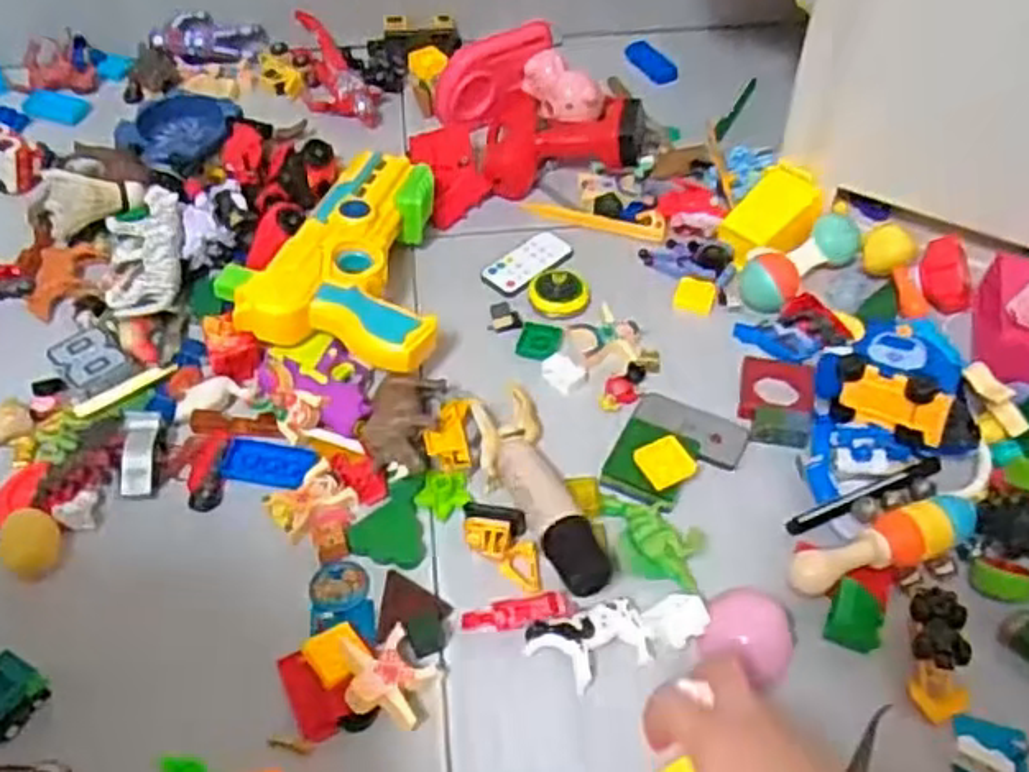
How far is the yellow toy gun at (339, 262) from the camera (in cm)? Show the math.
Opposite edges: (231, 320), (437, 320)
Real span ~ 17.3 cm
Span in pixels = 437 - 231 = 206 px
Focal length ~ 940 px
Depth = focal length * real span / span in pixels = 940 * 17.3 / 206 = 78.9 cm
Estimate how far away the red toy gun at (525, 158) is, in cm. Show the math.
Opposite edges: (433, 177), (641, 105)
Real span ~ 21.1 cm
Span in pixels = sqrt((641 - 433)**2 + (177 - 105)**2) = 220 px
Depth = focal length * real span / span in pixels = 940 * 21.1 / 220 = 90.2 cm
